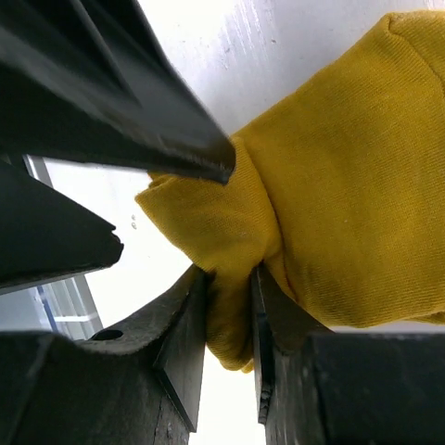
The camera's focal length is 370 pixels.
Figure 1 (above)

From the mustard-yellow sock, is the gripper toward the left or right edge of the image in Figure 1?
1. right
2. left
2.
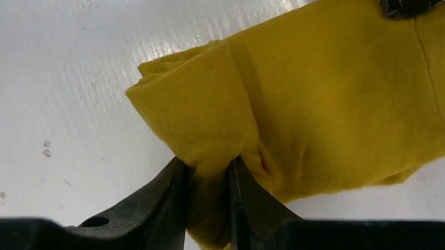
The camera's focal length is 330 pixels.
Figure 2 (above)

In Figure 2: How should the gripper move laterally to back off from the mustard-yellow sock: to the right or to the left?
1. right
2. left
2.
